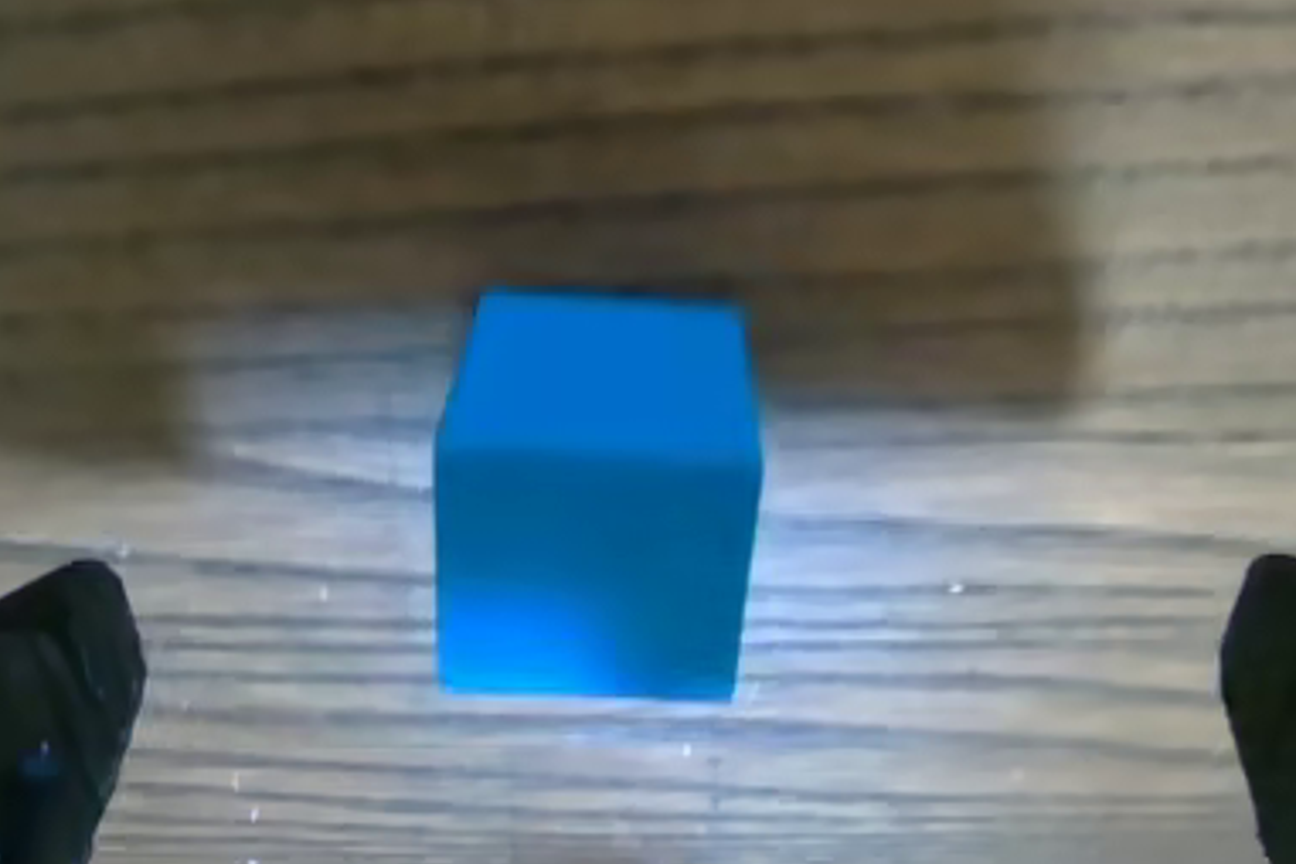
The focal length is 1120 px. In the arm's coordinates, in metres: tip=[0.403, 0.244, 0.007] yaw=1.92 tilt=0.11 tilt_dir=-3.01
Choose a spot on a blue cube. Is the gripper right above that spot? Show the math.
Blue cube: at (596, 494)
Where the gripper would land: (668, 625)
Offset right in the image ≈ -0.006 m
Offset up in the image ≈ 0.017 m
Image right, in the arm's axes = (cos(yaw), sin(yaw)) = (cos(1.92), sin(1.92)) = (-0.342, 0.940)
Image up, in the arm's axes = (-sin(yaw), cos(yaw)) = (-0.940, -0.342)
Move = offset right · image right + offset up · image up = -0.006 · (-0.342, 0.940) + 0.017 · (-0.940, -0.342) = (-0.014, -0.011) m
New position = tip + move = (0.403, 0.244) + (-0.014, -0.011) = (0.389, 0.233) m
Distance to move = √((-0.014)² + (-0.011)²) = 0.018 m
Lined up (within 0.02 m)? 0.018 < 0.02, so yes
